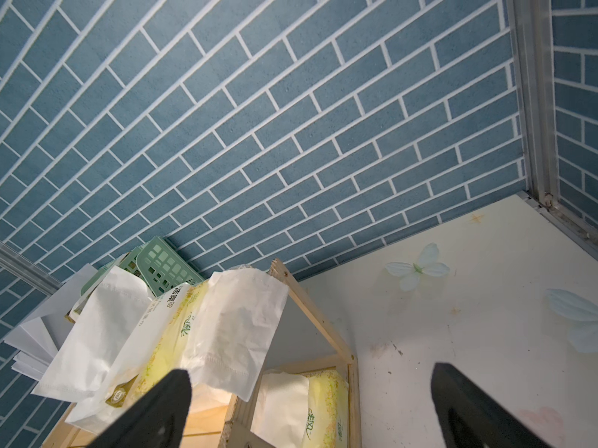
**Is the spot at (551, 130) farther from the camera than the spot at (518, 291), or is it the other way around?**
the spot at (551, 130)

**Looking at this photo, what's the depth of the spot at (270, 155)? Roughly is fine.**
~499 millimetres

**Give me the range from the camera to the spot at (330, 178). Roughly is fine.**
~513 millimetres

